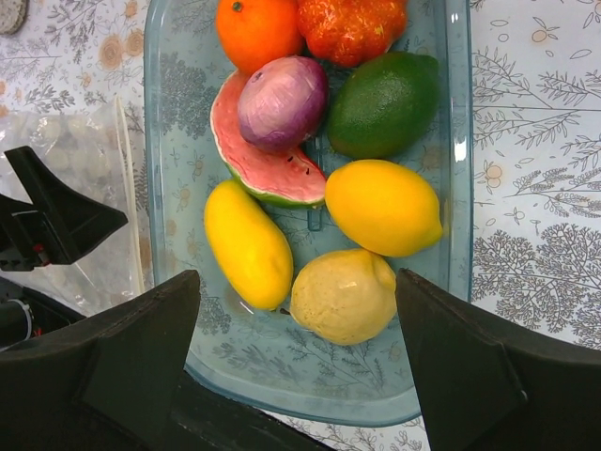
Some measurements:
Q1. With only leftward moves allowed in the camera's view, which of the purple onion or the yellow lemon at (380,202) should be moved to close the gap between them?
A1. the yellow lemon

Q2. If you scatter-plot the objects' pixel coordinates on matplotlib's default y-up axes without inverting them, which of the purple onion or the yellow lemon is plotted higher?
A2. the yellow lemon

Q3. Shove the purple onion toward the yellow lemon: does it go right or left in this picture?
A3. right

Q4. Using screen coordinates where y increases downward, is the dy needed to move a cursor from the yellow lemon to the purple onion negative or positive?
A4. negative

